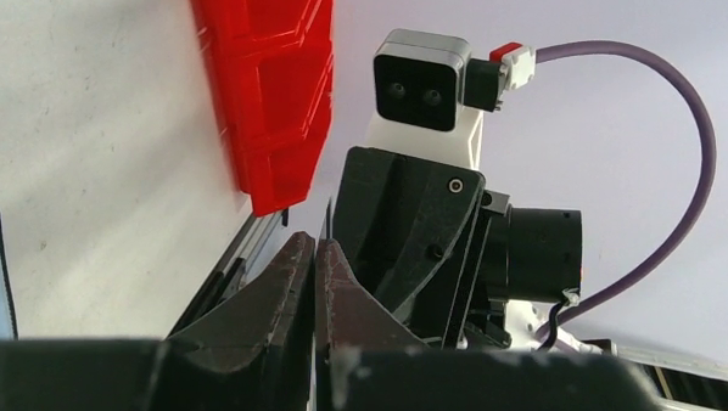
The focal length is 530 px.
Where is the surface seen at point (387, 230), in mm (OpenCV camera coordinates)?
(11, 11, 245)

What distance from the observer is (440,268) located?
239 millimetres

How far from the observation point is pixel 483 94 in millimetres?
252

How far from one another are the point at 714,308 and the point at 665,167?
33.2 cm

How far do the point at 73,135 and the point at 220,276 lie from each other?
35.5 centimetres

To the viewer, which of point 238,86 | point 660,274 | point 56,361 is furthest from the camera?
point 660,274

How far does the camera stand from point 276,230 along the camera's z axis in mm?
868

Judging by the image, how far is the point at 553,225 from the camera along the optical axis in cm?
30.8

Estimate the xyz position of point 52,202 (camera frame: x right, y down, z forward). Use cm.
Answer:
(-18.0, -0.2, 29.4)

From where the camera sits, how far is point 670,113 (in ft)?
2.396

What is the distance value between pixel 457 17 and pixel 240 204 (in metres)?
0.371

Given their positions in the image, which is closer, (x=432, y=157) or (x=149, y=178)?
(x=432, y=157)

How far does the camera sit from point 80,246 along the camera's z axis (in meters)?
0.330

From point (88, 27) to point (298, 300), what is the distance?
0.897 ft

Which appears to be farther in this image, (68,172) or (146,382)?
(68,172)

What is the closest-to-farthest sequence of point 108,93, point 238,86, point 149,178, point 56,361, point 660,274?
point 56,361
point 108,93
point 149,178
point 238,86
point 660,274

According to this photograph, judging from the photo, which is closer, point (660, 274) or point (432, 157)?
point (432, 157)

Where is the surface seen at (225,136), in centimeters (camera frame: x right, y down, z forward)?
(-14.7, -7.3, 55.2)

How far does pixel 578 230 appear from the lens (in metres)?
0.305

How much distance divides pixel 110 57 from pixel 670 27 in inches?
26.10

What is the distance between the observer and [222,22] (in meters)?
0.423

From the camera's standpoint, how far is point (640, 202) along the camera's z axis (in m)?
0.818
